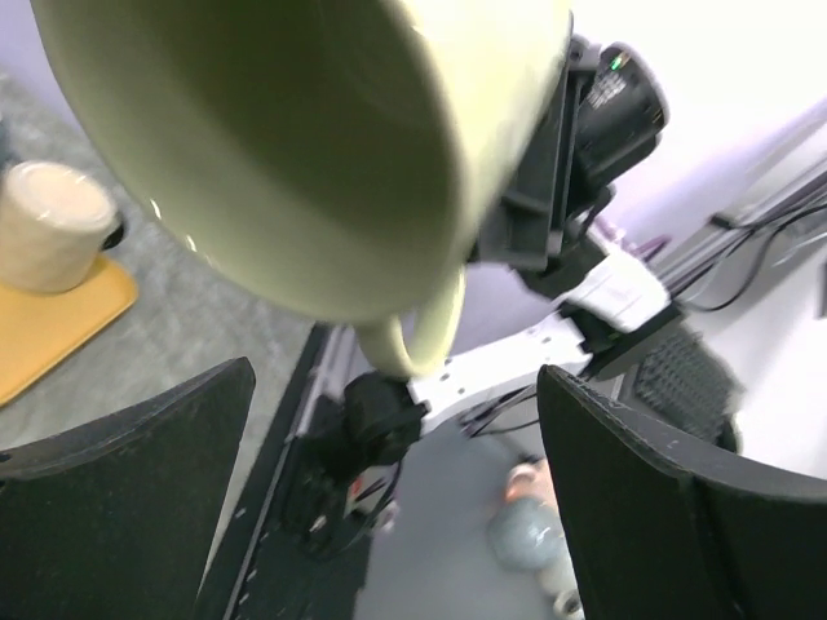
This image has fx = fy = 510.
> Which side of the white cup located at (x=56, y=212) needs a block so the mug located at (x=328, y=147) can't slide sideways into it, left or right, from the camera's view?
right
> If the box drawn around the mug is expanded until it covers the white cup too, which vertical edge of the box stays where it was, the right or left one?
right
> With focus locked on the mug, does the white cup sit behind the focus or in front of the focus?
behind the focus
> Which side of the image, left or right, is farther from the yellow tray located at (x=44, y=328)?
right
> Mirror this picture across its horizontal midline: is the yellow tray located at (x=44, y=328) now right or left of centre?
left
